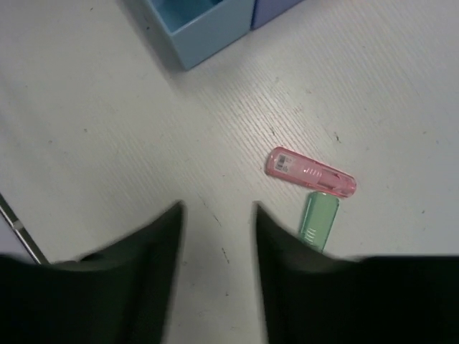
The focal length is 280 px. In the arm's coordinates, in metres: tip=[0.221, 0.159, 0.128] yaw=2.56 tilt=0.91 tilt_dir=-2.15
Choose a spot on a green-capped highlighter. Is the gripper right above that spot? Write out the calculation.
Green-capped highlighter: at (323, 204)
Spot straight below the gripper: (222, 196)
Offset right in the picture ~ 0.091 m
Offset up in the picture ~ -0.006 m
Picture right, in the arm's axes = (cos(yaw), sin(yaw)) = (cos(2.56), sin(2.56)) = (-0.836, 0.549)
Picture up, in the arm's axes = (-sin(yaw), cos(yaw)) = (-0.549, -0.836)
Move = offset right * picture right + offset up * picture up = 0.091 * (-0.836, 0.549) + (-0.006) * (-0.549, -0.836) = (-0.073, 0.055) m
Target = tip + move = (0.221, 0.159) + (-0.073, 0.055) = (0.148, 0.214) m
Distance to move = sqrt((-0.073)**2 + 0.055**2) = 0.091 m
Lined up (within 0.02 m)? 0.091 >= 0.02, so no
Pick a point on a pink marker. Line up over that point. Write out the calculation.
Pink marker: at (285, 165)
Spot straight below the gripper: (222, 196)
Offset right in the picture ~ 0.056 m
Offset up in the picture ~ 0.030 m
Picture right, in the arm's axes = (cos(yaw), sin(yaw)) = (cos(2.56), sin(2.56)) = (-0.836, 0.549)
Picture up, in the arm's axes = (-sin(yaw), cos(yaw)) = (-0.549, -0.836)
Move = offset right * picture right + offset up * picture up = 0.056 * (-0.836, 0.549) + 0.030 * (-0.549, -0.836) = (-0.063, 0.006) m
Target = tip + move = (0.221, 0.159) + (-0.063, 0.006) = (0.158, 0.165) m
Distance to move = sqrt((-0.063)**2 + 0.006**2) = 0.063 m
Lined up to begin with (within 0.02 m)? 0.063 >= 0.02, so no
